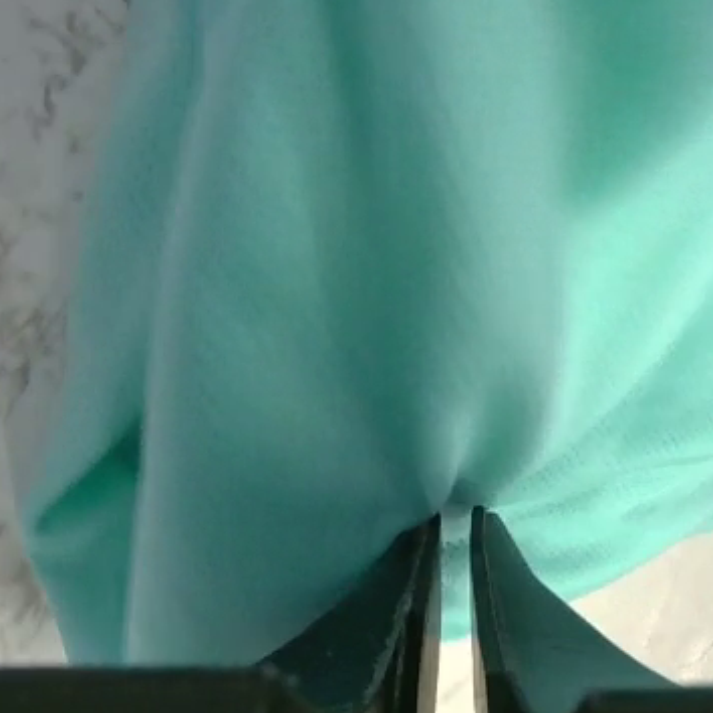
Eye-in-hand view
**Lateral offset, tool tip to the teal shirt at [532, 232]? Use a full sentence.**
Laterally, the teal shirt at [532, 232] lies away from the gripper tips by 1.3 cm to the right.

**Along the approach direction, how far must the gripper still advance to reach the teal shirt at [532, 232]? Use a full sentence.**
The gripper's remaining advance to be level with the teal shirt at [532, 232] is 2.6 cm.

